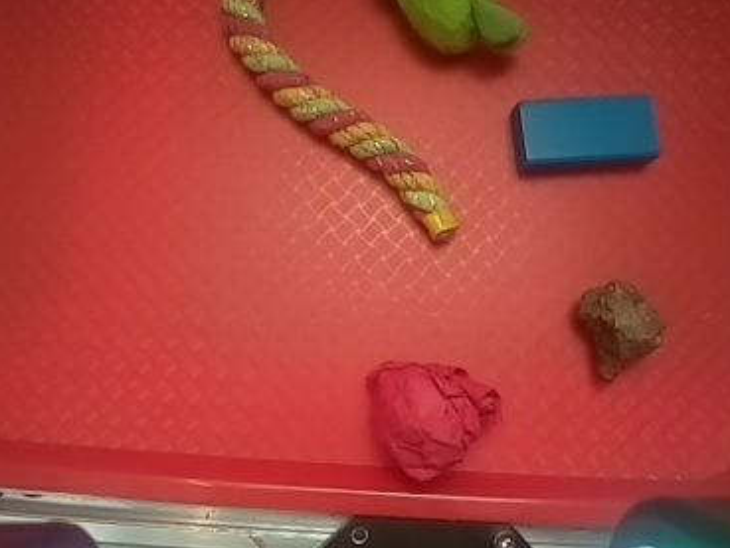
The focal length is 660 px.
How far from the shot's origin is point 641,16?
32.1 centimetres

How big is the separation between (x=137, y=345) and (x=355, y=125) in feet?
0.452

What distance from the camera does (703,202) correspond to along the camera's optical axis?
0.308 meters

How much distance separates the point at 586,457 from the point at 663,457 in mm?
36

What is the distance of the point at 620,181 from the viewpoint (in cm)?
30.7

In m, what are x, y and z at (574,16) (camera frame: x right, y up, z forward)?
(0.100, 0.123, 0.319)

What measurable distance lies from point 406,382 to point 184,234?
0.391 ft

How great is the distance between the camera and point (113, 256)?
29.0 cm

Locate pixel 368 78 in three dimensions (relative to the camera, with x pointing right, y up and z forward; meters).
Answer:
(0.002, 0.091, 0.309)

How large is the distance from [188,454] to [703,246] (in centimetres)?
25.2

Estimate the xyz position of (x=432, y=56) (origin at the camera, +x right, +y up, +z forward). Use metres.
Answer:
(0.031, 0.102, 0.312)

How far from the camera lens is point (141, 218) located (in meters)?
0.293

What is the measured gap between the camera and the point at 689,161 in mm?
310

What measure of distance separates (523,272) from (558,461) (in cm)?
8.6

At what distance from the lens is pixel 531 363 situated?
29.2 cm

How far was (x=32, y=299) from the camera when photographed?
0.935 feet

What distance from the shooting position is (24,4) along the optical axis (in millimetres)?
306
